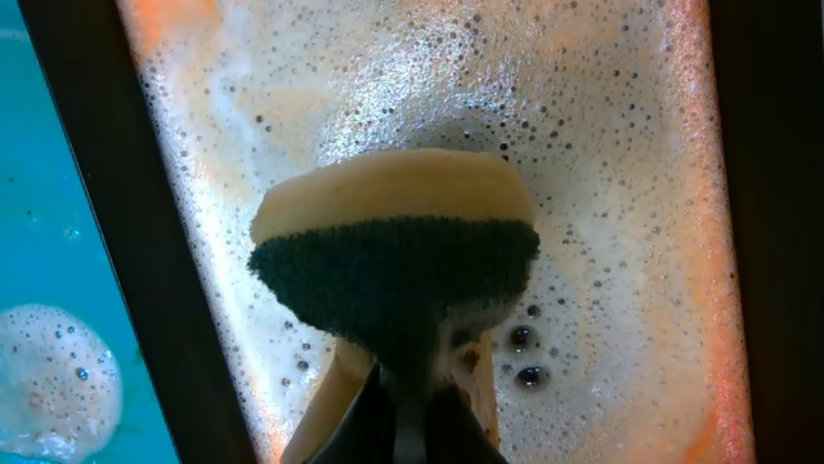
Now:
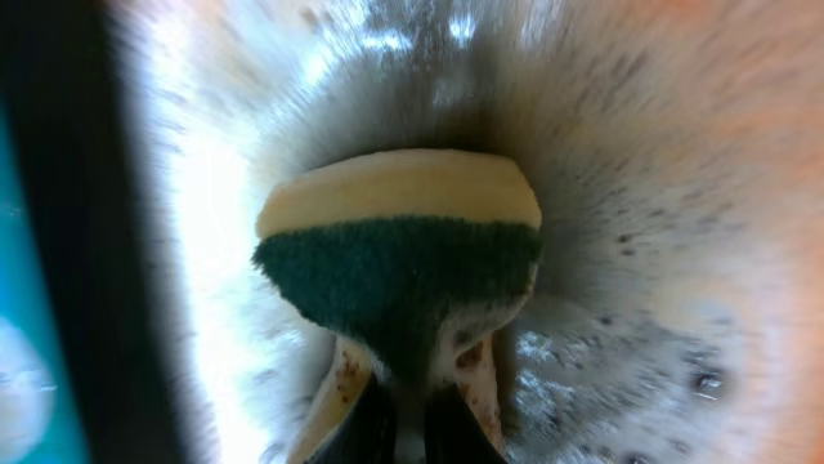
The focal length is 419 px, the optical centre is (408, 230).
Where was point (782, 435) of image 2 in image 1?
[690, 269]
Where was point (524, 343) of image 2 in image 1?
hidden
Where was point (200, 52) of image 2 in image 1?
[183, 78]
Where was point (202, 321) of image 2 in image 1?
[219, 281]
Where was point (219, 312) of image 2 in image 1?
[230, 271]
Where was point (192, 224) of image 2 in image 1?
[198, 205]
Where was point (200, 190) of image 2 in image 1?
[200, 178]
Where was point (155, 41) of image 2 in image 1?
[152, 79]
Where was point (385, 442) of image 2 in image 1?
on the gripper
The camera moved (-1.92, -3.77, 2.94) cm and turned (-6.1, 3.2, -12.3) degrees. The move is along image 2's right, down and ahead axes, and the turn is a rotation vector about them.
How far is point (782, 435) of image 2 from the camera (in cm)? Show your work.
Match in image 1: (690, 269)
Lens distortion: small
Without the rotation = (690, 269) rotated by (6.1, -3.2, 12.3) degrees = (645, 278)
Shift in y = 278 - 435 = -157 px
Pixels from centre = 278 - 230 = 48 px
Depth = (focal length · move down - pixels from centre · move ahead) / shift = (419 · (-3.77) - 48 · 2.94) / (-157) = (-1579.63 - 141.12) / (-157) = -1720.75 / (-157) = 11.0 cm
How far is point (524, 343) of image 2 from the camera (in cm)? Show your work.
Match in image 1: hidden, so can't triangulate
Depth by eye ≈ 10.8 cm
